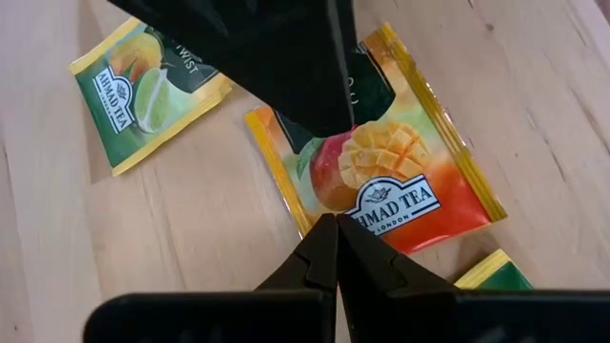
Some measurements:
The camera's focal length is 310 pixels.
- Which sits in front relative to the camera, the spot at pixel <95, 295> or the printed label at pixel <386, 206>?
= printed label at pixel <386, 206>
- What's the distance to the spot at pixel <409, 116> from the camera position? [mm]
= 102
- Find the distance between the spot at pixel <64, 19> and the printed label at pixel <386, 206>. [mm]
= 172
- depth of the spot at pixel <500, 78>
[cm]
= 9.6
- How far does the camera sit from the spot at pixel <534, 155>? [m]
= 0.092
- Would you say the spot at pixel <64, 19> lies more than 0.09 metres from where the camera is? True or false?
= true
